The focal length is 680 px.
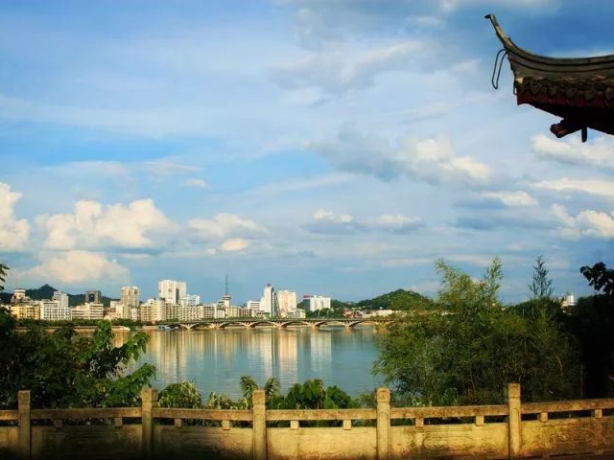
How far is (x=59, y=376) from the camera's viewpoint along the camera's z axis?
13.4 meters

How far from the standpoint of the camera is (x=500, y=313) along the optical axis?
694 inches

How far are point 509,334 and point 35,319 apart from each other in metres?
11.1

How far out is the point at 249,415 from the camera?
36.6 feet

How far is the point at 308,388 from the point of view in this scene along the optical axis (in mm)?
13213

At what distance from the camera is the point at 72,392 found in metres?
13.6

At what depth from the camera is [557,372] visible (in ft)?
53.3

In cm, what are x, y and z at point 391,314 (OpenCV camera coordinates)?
(245, 245, 1967)

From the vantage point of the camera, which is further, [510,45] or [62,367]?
[62,367]

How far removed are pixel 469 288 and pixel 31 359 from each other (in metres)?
11.1

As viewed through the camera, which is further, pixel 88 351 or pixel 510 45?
pixel 88 351

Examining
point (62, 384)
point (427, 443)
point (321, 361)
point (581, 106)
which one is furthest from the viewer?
point (321, 361)

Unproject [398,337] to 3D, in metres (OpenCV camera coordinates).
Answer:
(2.55, 3.00, 18.95)

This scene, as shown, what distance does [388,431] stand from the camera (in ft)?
36.7

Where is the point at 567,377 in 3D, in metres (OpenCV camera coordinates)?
(6.28, 3.55, 16.50)

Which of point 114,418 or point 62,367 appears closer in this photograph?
point 114,418

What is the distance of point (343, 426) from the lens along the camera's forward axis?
11223 mm

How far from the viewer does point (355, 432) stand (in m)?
11.2

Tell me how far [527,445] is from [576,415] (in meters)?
4.23

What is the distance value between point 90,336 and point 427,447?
317 inches

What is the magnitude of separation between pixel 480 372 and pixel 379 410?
21.4ft

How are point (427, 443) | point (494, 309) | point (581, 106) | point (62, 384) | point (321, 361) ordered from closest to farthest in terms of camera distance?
1. point (581, 106)
2. point (427, 443)
3. point (62, 384)
4. point (494, 309)
5. point (321, 361)

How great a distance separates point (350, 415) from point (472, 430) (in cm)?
206
